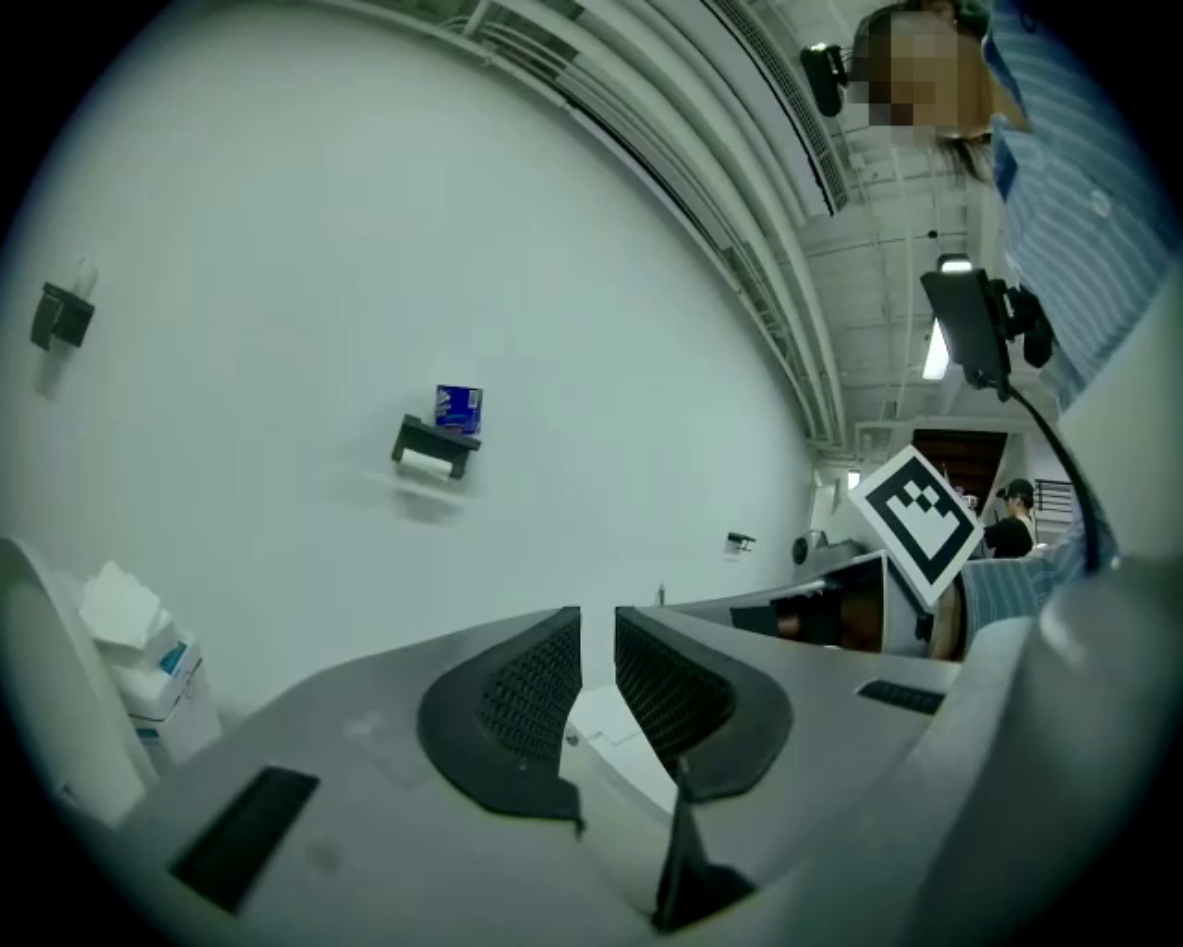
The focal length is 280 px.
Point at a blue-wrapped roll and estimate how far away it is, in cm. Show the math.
Location: (457, 409)
Opposite edges: (456, 431), (459, 386)
Size in pixels = sqrt((459 - 456)^2 + (431 - 386)^2) = 45 px
True size: about 9.3 cm
Depth = focal length * true size / size in pixels = 280 * 9.3 / 45 = 57.9 cm
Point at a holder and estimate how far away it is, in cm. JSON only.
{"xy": [439, 448], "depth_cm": 60.9}
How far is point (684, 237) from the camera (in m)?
1.23
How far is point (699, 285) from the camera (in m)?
1.32
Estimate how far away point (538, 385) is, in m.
0.77
